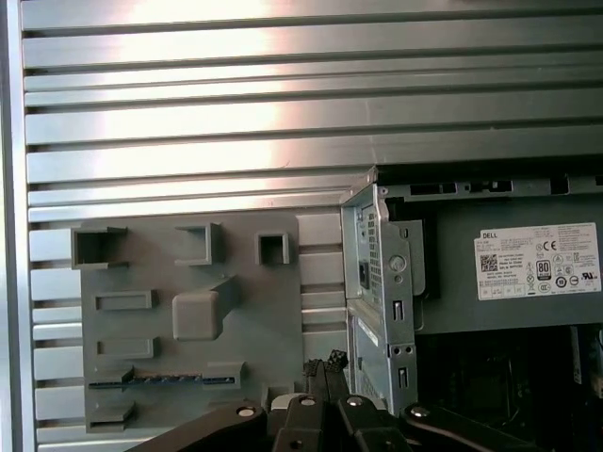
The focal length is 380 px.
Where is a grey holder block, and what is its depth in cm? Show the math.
Pixel: (200, 311)
Edge pixels: (198, 290), (214, 339)
Apparent span = sqrt((214 - 198)**2 + (339 - 290)**2) = 52 px
True span ~ 3.3 cm
Depth = focal length * true span / apparent span = 380 * 3.3 / 52 = 24.1 cm
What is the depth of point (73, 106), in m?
0.382
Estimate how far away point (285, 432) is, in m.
0.093
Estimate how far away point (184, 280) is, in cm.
37.1
